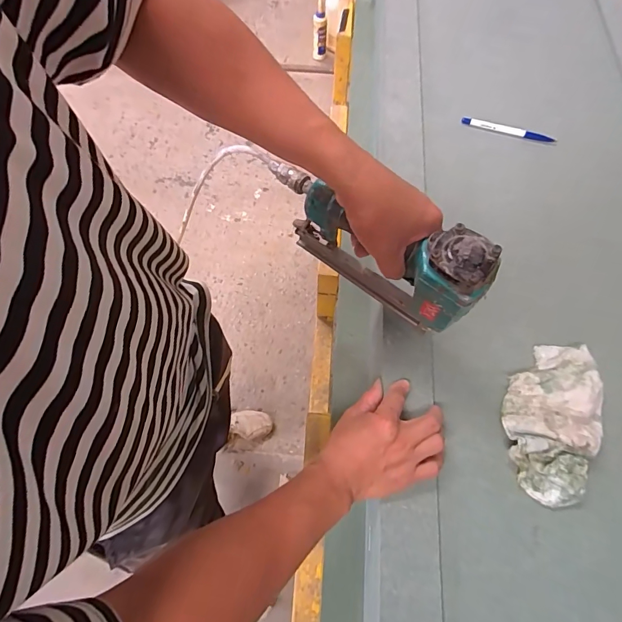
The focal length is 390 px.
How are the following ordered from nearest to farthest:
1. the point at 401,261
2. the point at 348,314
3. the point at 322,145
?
the point at 322,145
the point at 401,261
the point at 348,314

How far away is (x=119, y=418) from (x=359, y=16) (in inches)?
47.14

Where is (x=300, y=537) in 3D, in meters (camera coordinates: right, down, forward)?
(-0.009, 0.193, 0.335)

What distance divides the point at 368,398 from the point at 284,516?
163mm

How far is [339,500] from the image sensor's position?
1.246ft

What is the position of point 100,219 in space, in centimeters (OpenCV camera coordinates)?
(-12.1, -5.3, 22.6)

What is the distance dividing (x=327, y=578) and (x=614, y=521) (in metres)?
0.35

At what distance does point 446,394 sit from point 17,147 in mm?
450

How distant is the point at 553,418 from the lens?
16.36 inches

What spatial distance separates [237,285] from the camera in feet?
4.54

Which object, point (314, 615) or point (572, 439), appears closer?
point (572, 439)

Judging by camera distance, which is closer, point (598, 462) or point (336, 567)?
point (598, 462)

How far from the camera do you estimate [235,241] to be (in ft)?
4.80

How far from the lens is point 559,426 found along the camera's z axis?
41.1cm

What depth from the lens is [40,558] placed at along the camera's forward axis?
0.20 m

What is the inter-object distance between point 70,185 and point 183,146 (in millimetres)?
1591

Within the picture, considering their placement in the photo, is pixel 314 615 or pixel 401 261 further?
pixel 314 615

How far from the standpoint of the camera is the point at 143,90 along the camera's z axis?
1646 mm

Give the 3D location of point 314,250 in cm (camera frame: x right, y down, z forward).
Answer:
(0.5, -7.8, 50.8)

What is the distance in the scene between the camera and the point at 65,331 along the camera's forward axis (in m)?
0.20

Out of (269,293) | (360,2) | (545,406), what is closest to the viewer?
(545,406)

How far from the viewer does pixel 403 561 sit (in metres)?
0.39

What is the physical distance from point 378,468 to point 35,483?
295 millimetres
